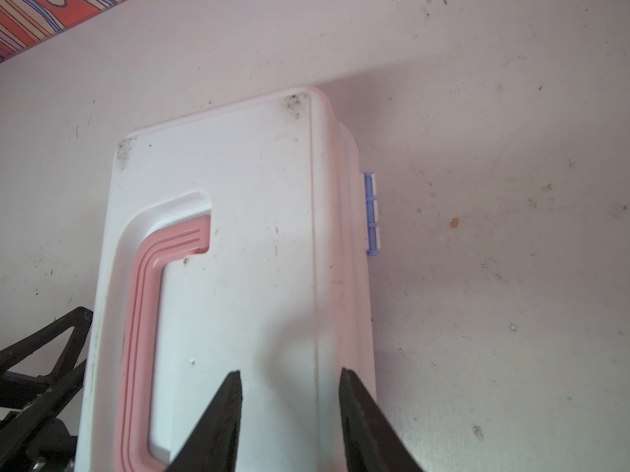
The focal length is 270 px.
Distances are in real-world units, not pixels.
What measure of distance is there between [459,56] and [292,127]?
8.13 inches

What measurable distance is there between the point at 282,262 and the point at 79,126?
46.6 cm

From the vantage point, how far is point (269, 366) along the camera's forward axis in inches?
4.18

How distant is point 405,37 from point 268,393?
0.985 feet

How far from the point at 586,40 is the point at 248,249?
29.3cm

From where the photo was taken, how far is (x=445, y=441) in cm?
19.5

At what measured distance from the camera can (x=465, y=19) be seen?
24.9 cm

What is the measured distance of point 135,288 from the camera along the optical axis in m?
0.134

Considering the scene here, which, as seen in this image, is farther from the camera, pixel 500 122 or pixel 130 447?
pixel 500 122

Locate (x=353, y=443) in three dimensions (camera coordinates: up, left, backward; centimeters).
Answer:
(-5.8, -1.1, -8.1)

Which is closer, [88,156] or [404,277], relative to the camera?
[404,277]

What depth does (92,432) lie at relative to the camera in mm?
123

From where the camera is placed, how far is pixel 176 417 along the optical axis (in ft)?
0.381

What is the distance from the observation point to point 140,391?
0.413ft

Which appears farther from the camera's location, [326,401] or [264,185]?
[264,185]

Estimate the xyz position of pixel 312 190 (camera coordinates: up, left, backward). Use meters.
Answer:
(0.018, 0.002, -0.116)

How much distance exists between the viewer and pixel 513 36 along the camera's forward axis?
0.236m
